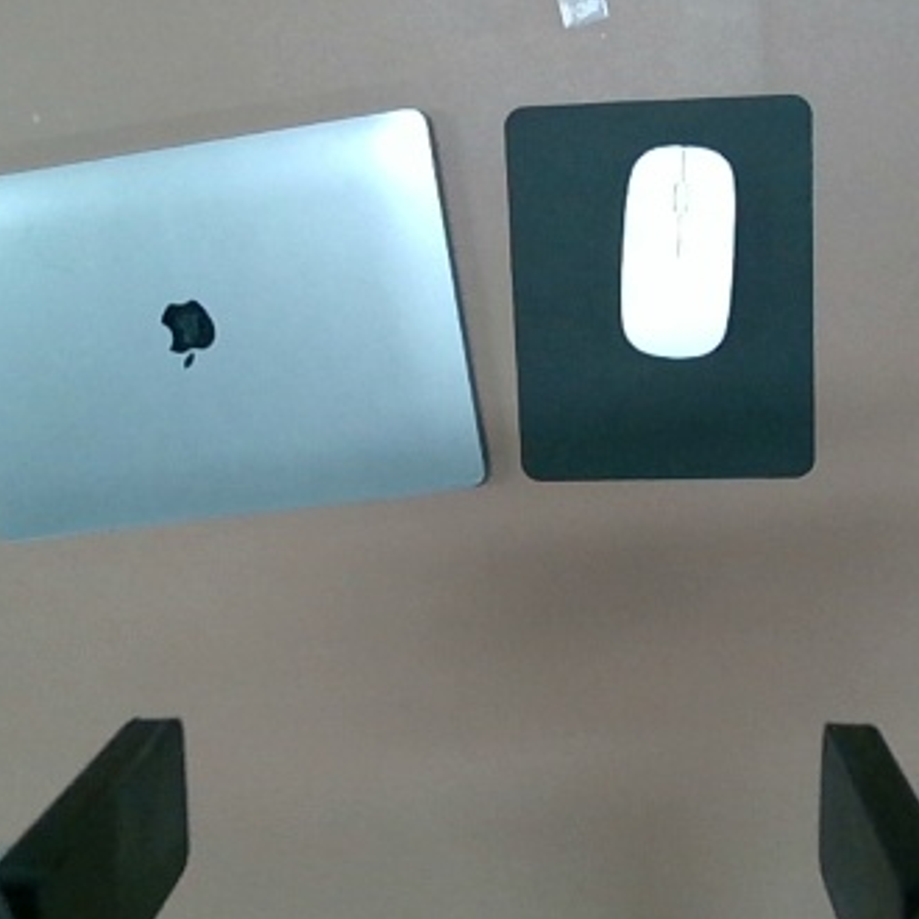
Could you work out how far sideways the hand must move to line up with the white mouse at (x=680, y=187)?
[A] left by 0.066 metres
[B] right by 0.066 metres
B
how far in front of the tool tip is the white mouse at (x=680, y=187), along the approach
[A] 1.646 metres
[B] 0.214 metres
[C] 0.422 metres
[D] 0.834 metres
C
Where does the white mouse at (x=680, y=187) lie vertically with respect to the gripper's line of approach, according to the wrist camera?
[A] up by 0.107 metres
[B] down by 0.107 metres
A
